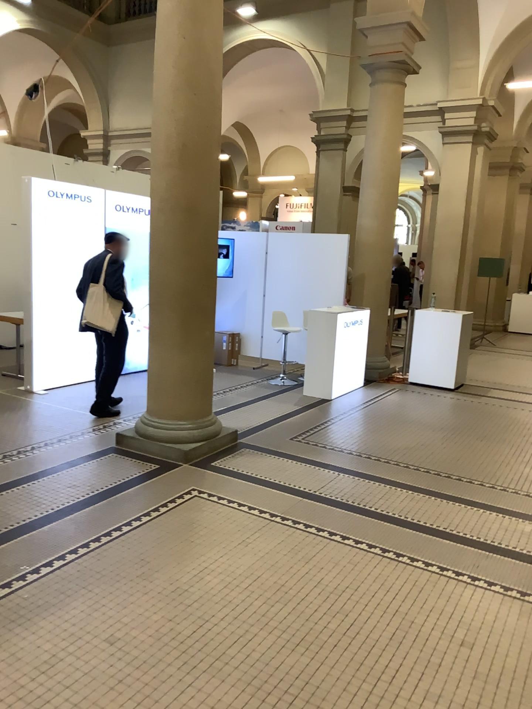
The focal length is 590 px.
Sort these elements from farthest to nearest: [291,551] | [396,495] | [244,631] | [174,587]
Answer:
1. [396,495]
2. [291,551]
3. [174,587]
4. [244,631]

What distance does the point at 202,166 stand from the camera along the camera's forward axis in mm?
4395

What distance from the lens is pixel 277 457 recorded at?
4.69 meters

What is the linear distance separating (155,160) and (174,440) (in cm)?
208

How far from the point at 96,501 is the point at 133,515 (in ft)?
1.02

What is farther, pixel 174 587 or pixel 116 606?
pixel 174 587

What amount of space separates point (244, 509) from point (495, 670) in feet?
5.71

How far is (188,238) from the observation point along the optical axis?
443 cm

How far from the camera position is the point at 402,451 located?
497 centimetres

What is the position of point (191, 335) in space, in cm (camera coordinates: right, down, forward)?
(-59, -13, 456)

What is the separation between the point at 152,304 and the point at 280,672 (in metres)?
2.88

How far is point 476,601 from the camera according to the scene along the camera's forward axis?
2.83 m

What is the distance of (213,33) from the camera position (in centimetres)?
430

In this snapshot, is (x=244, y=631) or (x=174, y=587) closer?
(x=244, y=631)

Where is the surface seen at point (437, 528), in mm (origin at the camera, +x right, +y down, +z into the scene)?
(1032, 1068, 3576)

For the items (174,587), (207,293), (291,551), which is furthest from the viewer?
(207,293)

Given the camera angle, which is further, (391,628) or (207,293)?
(207,293)

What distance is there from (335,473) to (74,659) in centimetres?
247

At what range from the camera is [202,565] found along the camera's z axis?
9.90ft

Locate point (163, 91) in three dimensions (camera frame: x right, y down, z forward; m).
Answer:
(-0.73, -1.85, 4.18)

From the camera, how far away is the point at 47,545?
3.12 meters

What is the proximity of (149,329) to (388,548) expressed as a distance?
93.3 inches

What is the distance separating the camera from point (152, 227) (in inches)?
172
